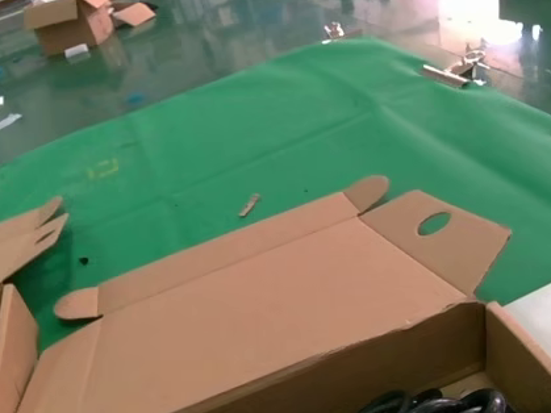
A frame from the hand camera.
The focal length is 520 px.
The scene depth at point [16, 115] is 10.9 ft.
Relative to the camera, point [284, 71] sits at a depth of 2.5 ft.
The picture puts point [69, 42] at a depth of 13.3 ft.
In this photo, of point [13, 107] and point [87, 345], the more distant one is point [13, 107].
Seen from the camera, point [496, 165] lies at a depth of 1.5 ft.
In this image, the depth of point [442, 50] is roughly 9.0 ft.
From point [69, 42] to point [284, 71] it is 12.7 ft.
The segment joining point [496, 165] and point [13, 107] has a length of 12.0 ft.
